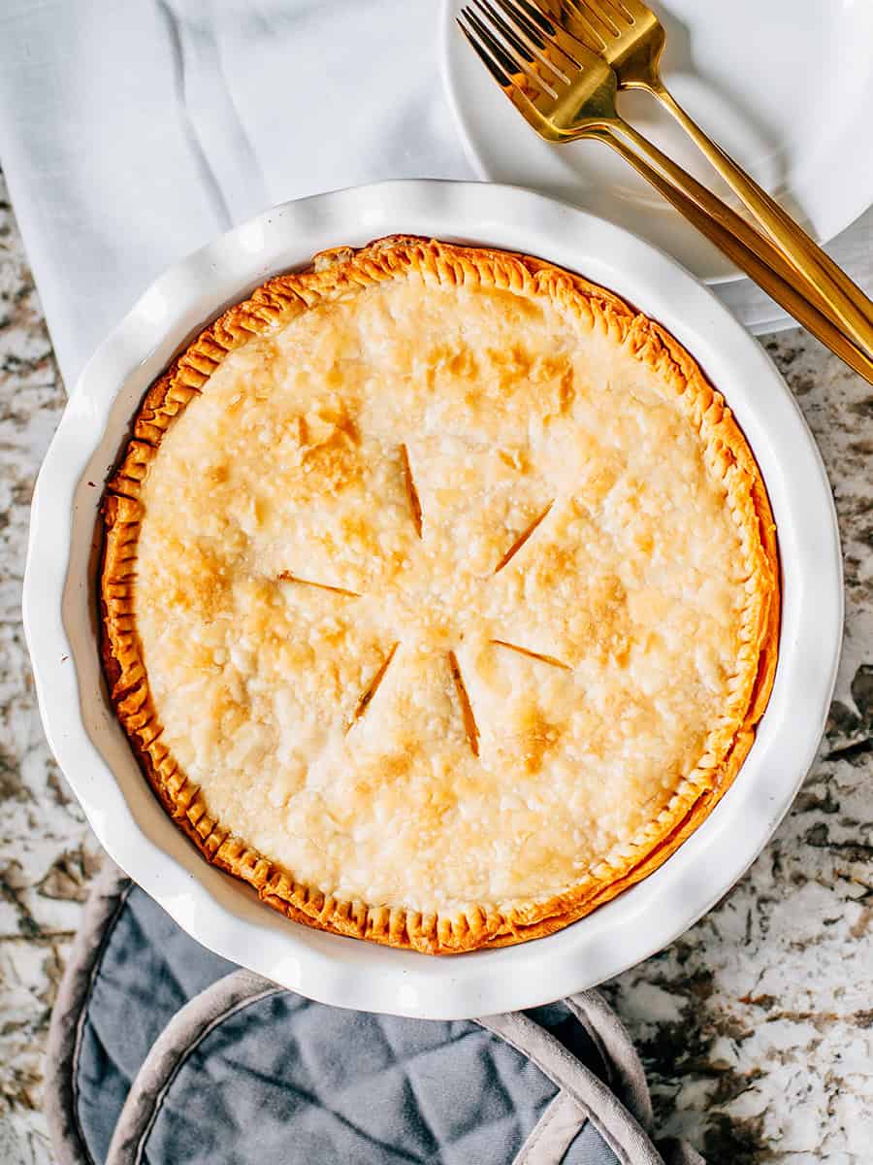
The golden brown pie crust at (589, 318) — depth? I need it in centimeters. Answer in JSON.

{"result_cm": 57.7}

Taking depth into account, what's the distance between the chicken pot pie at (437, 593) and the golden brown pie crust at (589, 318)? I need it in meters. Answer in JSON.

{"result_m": 0.102}

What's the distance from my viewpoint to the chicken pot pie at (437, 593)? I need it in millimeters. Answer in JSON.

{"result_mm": 578}

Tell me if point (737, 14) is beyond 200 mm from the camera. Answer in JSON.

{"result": true}

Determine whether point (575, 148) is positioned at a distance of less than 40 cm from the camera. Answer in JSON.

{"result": false}

